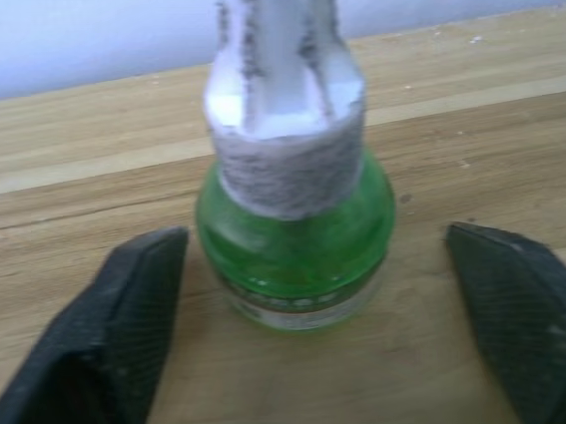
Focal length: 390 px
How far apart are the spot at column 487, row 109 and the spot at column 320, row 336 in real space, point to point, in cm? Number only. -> 9.8
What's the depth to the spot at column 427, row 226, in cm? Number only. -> 10.9
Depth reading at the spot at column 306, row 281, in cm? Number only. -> 7.6
